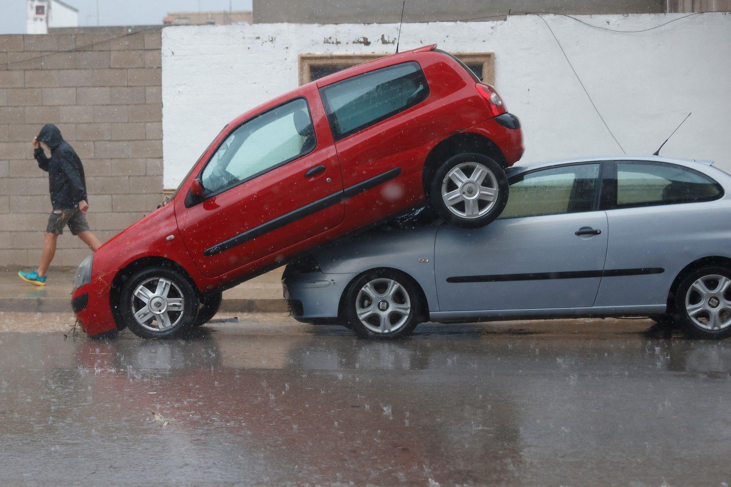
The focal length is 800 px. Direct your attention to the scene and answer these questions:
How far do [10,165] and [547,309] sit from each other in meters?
9.13

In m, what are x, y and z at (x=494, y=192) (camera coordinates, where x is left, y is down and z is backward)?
(-0.99, -0.39, -6.11)

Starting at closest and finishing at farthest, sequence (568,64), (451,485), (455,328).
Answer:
(451,485)
(455,328)
(568,64)

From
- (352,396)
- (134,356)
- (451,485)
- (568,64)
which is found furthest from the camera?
(568,64)

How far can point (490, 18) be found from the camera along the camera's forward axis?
12.0m

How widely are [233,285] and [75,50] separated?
7.03 m

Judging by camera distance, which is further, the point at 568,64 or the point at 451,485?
the point at 568,64

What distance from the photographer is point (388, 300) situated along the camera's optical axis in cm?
640

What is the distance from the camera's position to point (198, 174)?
648cm

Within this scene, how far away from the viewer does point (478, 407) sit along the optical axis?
4.34 meters

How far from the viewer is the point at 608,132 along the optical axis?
1174 cm

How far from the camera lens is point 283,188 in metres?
6.25

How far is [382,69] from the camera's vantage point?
6.38 metres

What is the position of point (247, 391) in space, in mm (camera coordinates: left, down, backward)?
(709, 889, -4785)

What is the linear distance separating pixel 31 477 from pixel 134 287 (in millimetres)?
3421

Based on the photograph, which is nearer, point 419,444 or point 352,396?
point 419,444

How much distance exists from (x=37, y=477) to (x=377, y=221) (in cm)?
353

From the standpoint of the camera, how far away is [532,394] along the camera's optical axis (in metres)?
4.59

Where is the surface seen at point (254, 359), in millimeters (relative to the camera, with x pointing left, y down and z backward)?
(814, 850, -5848)

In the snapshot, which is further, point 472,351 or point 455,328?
point 455,328

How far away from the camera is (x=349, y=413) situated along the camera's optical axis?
13.9 ft

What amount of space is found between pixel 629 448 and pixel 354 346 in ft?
9.88

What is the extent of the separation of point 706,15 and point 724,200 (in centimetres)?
672
